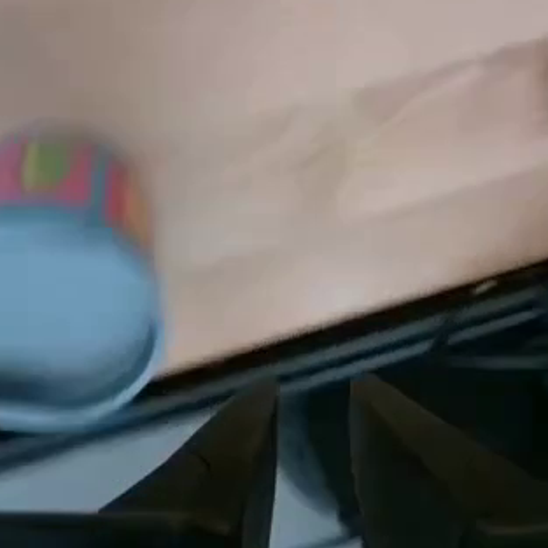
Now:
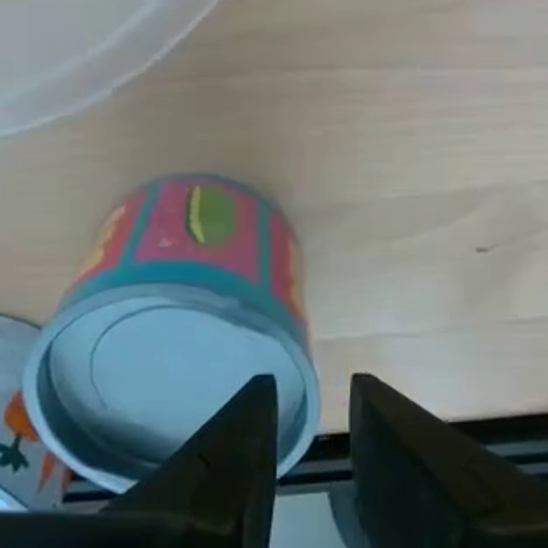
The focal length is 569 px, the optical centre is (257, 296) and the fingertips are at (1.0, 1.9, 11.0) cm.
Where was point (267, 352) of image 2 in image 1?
[114, 269]
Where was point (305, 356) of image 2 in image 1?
[149, 273]
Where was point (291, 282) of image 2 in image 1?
[127, 205]
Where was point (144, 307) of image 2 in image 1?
out of view
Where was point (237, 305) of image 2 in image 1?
[73, 228]
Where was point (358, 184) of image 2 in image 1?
[180, 119]
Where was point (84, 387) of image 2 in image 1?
out of view
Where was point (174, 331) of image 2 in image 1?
[26, 264]
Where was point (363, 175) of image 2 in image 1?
[182, 111]
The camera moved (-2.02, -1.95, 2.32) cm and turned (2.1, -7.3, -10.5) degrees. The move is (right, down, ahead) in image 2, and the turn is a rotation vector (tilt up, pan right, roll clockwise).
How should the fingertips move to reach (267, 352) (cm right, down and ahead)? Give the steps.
In image 1: (114, 269)
Lens distortion: small
With the camera's turn undone = (114, 269) rotated by (-2.1, 7.3, 10.5) degrees = (194, 272)
Disparity in y = 272 - 352 = -80 px
Pixels from centre = 272 - 296 = -24 px
Depth = (focal length * move down - pixels from centre * move ahead) / disparity = (569 * (-1.95) - (-24) * 2.32) / (-80) = (-1109.55 - (-55.68)) / (-80) = -1053.87 / (-80) = 13.2 cm
Right of the camera = (x - centre x) * depth / focal length = (267 - 257) * 13.2 / 569 = 0.2 cm
Down from the camera = (y - centre y) * depth / focal length = (352 - 296) * 13.2 / 569 = 1.3 cm
From the fingertips = (right, down, depth) - fingertips = (0.2, 1.3, 13.2) - (1.0, 1.9, 11.0) = (-0.8, -0.6, 2.2) cm
Is that point where the fingertips would close? no
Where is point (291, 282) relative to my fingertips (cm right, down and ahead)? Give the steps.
In image 1: (127, 205)
Lens distortion: small
With the camera's turn undone = (127, 205) rotated by (-2.1, 7.3, 10.5) degrees = (218, 213)
Disparity in x = 218 - 291 = -73 px
Pixels from centre = 218 - 257 = -39 px
Depth = (focal length * move right - pixels from centre * move ahead) / disparity = (569 * (-2.02) - (-39) * 2.32) / (-73) = (-1149.38 - (-90.48)) / (-73) = -1058.9 / (-73) = 14.5 cm
Right of the camera = (x - centre x) * depth / focal length = (291 - 257) * 14.5 / 569 = 0.9 cm
Down from the camera = (y - centre y) * depth / focal length = (282 - 296) * 14.5 / 569 = -0.4 cm
From the fingertips = (right, down, depth) - fingertips = (0.9, -0.4, 14.5) - (1.0, 1.9, 11.0) = (-0.1, -2.3, 3.5) cm
Is that point where the fingertips would close? no
